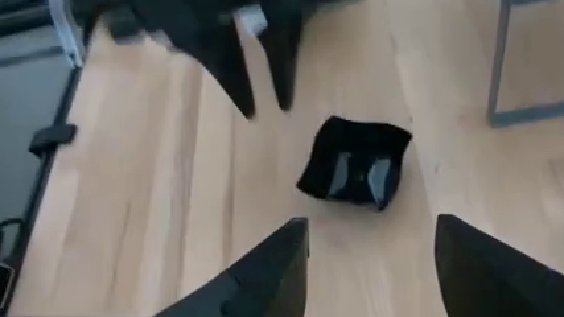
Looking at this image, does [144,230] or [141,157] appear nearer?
[144,230]

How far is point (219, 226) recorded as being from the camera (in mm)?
427

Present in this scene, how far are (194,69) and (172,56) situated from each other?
49mm

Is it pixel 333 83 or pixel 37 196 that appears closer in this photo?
pixel 333 83

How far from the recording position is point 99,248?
1.491 ft

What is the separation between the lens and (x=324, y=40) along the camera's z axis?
0.523 metres

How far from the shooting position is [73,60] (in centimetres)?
63.0

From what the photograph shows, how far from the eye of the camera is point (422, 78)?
1.480 ft

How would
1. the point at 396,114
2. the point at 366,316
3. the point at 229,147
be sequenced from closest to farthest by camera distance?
the point at 366,316, the point at 396,114, the point at 229,147

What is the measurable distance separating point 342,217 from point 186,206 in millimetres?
164

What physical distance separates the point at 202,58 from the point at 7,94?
1.538 ft

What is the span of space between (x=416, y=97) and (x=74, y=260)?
0.391 m

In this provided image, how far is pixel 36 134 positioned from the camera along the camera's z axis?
1.857ft

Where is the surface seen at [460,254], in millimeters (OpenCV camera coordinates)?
(36, 20, 84)

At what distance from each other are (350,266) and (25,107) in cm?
49.8

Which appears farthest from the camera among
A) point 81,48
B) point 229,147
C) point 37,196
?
point 81,48

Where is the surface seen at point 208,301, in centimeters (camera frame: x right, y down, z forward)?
(-1.1, 2.1, 6.4)

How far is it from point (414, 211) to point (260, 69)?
26.1 cm

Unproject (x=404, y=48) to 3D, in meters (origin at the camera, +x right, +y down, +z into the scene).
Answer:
(0.142, -0.127, 0.480)

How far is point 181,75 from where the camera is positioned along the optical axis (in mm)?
560

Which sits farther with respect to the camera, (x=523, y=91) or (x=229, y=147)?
(x=229, y=147)

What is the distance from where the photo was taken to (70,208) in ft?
1.623

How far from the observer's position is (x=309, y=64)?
0.509 meters
